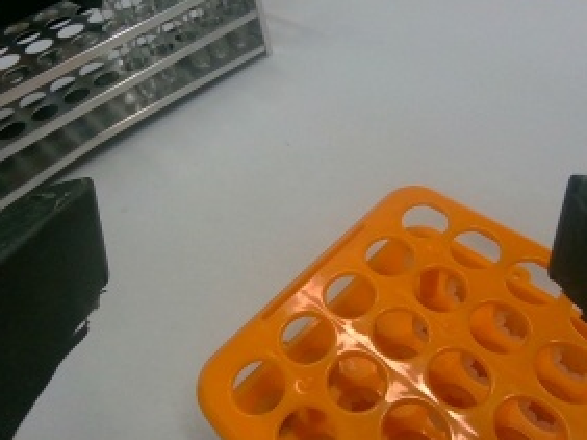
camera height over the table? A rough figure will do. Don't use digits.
One hundred ninety-four millimetres
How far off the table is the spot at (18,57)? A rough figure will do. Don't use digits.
Seventy-one millimetres
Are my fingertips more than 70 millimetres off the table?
Yes
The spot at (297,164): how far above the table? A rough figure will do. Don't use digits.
Zero millimetres
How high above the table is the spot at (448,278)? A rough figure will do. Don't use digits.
Forty-five millimetres
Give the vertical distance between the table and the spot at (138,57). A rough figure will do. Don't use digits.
Forty-five millimetres
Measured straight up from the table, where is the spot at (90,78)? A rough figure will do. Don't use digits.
Forty-five millimetres
